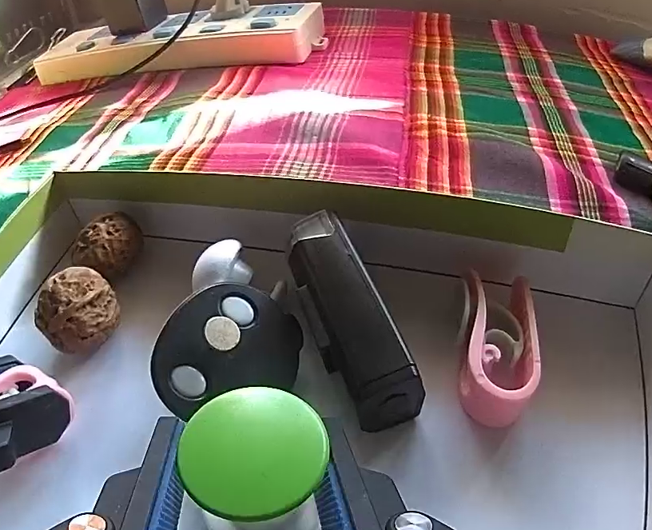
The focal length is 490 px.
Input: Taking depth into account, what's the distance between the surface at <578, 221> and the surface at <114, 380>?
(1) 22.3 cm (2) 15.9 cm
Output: 2
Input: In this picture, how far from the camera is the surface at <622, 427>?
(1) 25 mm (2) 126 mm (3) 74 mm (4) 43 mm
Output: 2
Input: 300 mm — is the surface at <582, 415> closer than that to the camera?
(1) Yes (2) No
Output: 1
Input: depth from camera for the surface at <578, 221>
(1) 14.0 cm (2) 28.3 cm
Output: 1
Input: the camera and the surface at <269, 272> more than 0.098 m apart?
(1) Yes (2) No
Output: 1
